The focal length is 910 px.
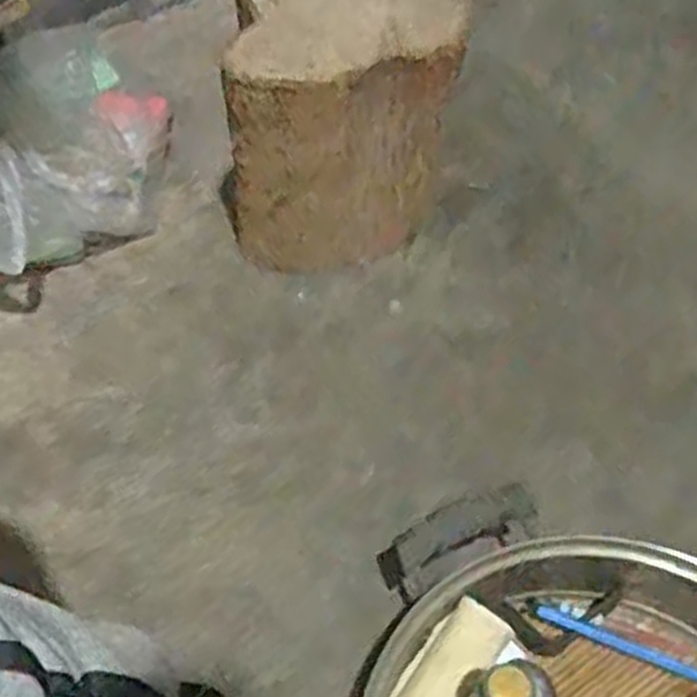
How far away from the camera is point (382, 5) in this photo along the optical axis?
2.538 feet

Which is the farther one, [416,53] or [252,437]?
[252,437]

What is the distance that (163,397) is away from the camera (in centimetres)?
88.2

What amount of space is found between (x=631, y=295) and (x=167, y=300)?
478 millimetres

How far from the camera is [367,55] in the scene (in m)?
0.750

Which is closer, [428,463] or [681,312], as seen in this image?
[428,463]

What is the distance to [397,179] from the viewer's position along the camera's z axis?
0.878 meters

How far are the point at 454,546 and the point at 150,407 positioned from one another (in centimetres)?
34.5

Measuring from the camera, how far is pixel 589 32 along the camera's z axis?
119.8 centimetres

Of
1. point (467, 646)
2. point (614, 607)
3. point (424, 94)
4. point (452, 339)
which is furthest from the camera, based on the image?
point (452, 339)

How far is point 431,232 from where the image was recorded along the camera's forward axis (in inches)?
39.35

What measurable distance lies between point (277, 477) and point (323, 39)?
379 mm

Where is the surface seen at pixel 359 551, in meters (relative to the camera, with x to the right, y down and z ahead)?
(0.009, 0.172, 0.774)

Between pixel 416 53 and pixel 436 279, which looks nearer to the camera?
pixel 416 53

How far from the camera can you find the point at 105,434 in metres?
0.857

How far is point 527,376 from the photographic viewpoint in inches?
34.51

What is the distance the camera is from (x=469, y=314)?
0.926 m

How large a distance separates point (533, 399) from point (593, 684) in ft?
0.844

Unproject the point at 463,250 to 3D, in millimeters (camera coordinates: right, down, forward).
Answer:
(123, -105, 990)

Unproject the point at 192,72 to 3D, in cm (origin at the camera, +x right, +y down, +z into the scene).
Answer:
(-20.8, -36.7, 120.3)

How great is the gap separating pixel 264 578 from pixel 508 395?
0.931 feet

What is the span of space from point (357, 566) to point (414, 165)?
0.378 m

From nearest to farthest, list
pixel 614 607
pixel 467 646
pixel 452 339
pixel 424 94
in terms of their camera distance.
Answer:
1. pixel 467 646
2. pixel 614 607
3. pixel 424 94
4. pixel 452 339
